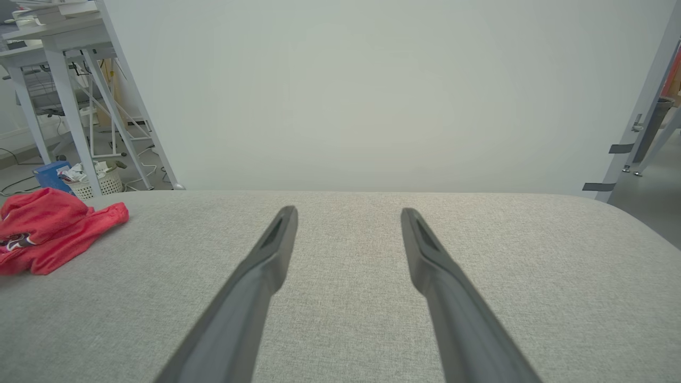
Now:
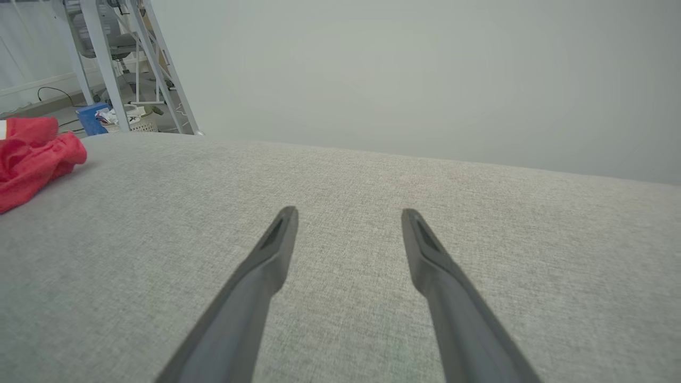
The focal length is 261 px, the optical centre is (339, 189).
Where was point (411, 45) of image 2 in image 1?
[345, 116]
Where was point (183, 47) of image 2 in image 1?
[166, 117]
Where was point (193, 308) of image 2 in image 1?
hidden
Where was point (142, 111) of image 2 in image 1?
[105, 167]
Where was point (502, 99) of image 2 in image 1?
[408, 147]
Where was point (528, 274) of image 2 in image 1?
[402, 247]
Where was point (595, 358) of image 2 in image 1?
hidden
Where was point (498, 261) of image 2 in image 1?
[390, 243]
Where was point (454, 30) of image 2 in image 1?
[371, 106]
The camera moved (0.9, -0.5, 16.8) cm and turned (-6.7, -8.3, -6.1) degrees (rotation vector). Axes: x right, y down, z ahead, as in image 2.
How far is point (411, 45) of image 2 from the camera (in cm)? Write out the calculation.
Match in image 1: (345, 116)
Lens distortion: small
Corrected for the turn = (345, 116) rotated by (6.7, 8.3, 6.1) degrees = (394, 84)
Disparity in y = 84 - 45 = 39 px
Pixels from centre = 84 - 189 = -105 px
Depth = (focal length * move down - pixels from centre * move ahead) / disparity = (261 * (-0.5) - (-105) * 16.8) / 39 = (-130.5 - (-1764)) / 39 = 1633.5 / 39 = 41.9 cm
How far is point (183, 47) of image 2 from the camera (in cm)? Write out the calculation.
Match in image 1: (166, 117)
Lens distortion: small
Corrected for the turn = (166, 117) rotated by (6.7, 8.3, 6.1) degrees = (220, 74)
Disparity in x = 220 - 183 = 37 px
Pixels from centre = 220 - 339 = -119 px
Depth = (focal length * move right - pixels from centre * move ahead) / disparity = (261 * 0.9 - (-119) * 16.8) / 37 = (234.9 - (-1999.2)) / 37 = 2234.1 / 37 = 60.4 cm
